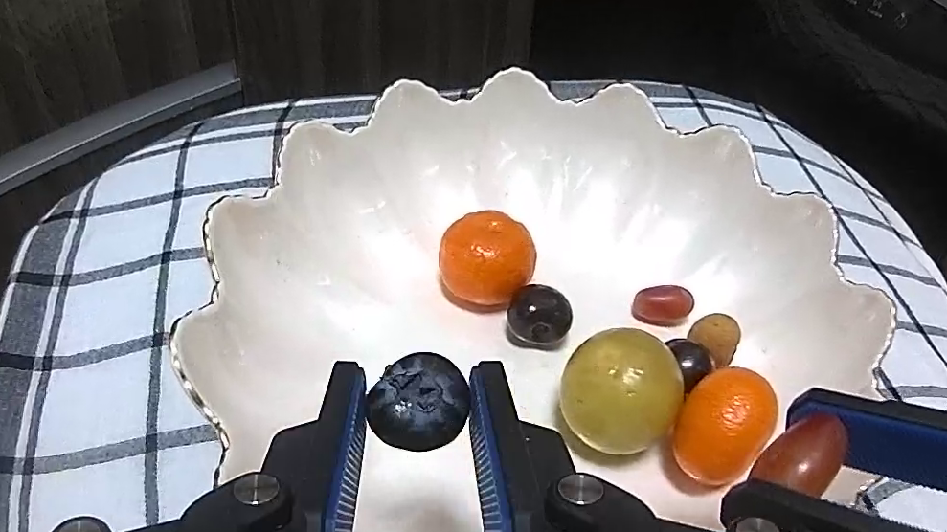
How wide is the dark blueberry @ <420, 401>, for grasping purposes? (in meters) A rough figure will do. 0.02 meters
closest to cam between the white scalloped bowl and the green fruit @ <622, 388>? the green fruit
